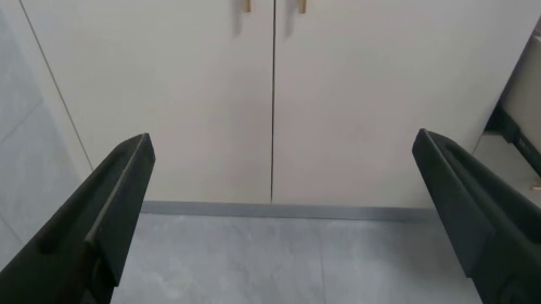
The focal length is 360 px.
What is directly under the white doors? A grey strip runs directly under the doors.
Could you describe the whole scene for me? Two plain white doors stand side by side with a narrow dark gap between them, and the ends of their gold-coloured handles show at the top. A grey strip runs along the bottom, with a pale grey floor in front. Two black gripper fingers reach in from the left and right, and part of something dark is visible at the right edge.
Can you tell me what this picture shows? It shows a pair of closed white cabinet doors above a grey floor, seen between two dark gripper fingers.
Report the depth value at pixel <488, 41>. about 56.6 centimeters
What's the range from the camera to the closed cabinet doors located at <267, 58>? about 59.2 centimeters
